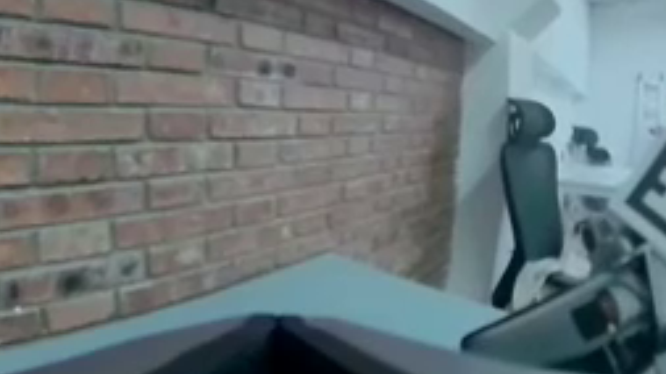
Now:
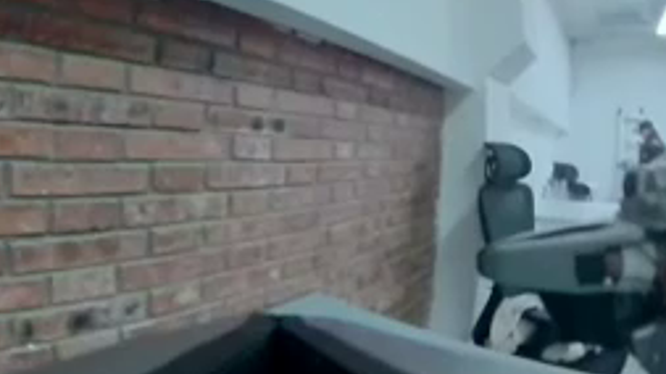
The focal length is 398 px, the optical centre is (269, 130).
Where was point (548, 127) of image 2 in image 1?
[568, 90]
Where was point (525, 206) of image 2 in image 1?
[547, 167]
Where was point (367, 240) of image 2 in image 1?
[383, 199]
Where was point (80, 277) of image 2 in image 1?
[70, 234]
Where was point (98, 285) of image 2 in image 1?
[91, 242]
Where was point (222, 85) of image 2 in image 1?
[225, 24]
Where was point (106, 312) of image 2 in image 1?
[100, 272]
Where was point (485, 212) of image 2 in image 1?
[507, 170]
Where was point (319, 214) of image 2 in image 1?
[333, 168]
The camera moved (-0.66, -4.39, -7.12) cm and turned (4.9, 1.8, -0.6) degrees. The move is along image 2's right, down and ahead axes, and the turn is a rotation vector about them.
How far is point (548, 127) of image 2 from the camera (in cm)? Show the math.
Match in image 1: (568, 90)
Lens distortion: too large to triangulate
Depth by eye ≈ 385.1 cm
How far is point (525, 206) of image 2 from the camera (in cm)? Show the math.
Match in image 1: (547, 167)
Lens distortion: too large to triangulate
Depth by eye ≈ 152.2 cm
